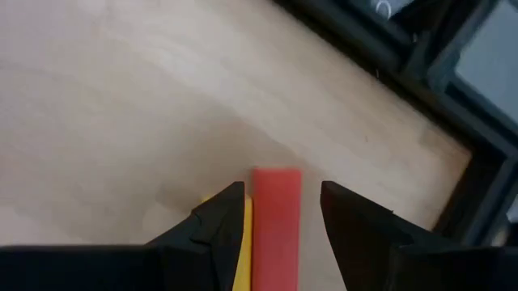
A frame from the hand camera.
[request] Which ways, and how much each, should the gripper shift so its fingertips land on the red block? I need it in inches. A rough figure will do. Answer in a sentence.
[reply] Move 0 inches left, 1 inch down and 1 inch forward.
